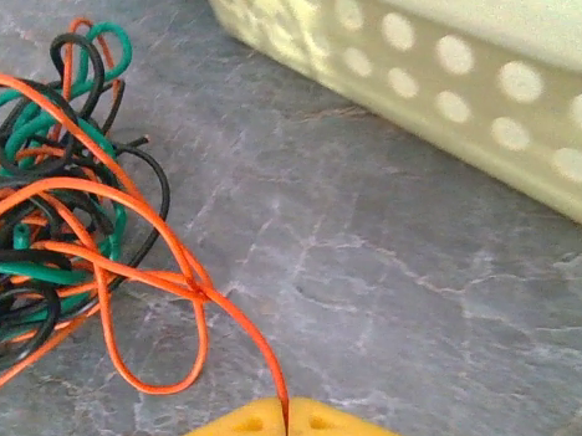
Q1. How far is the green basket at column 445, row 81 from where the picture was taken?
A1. 108mm.

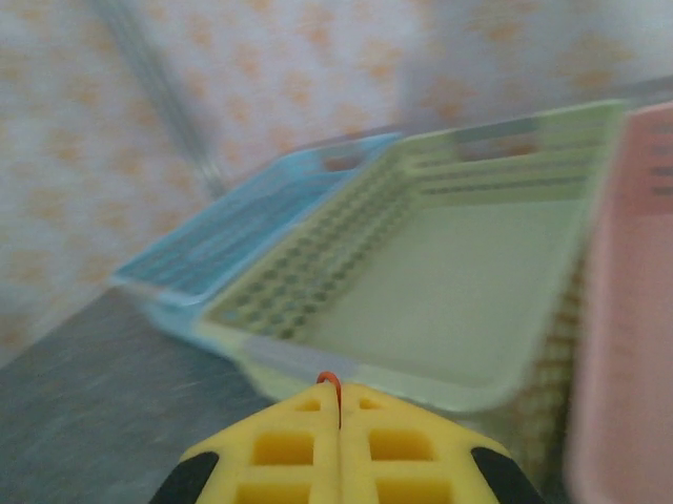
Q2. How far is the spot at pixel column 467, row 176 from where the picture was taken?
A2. 409mm.

